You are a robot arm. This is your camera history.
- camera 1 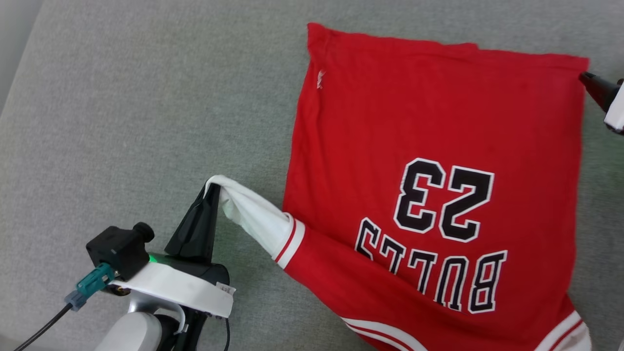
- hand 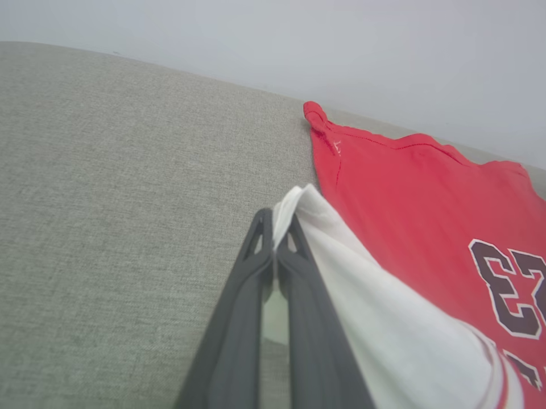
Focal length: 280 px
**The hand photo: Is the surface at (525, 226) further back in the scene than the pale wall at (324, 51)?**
no

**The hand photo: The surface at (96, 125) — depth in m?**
0.235

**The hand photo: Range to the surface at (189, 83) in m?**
0.331

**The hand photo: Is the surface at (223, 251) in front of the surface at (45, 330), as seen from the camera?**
no

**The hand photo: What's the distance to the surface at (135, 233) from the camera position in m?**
0.176

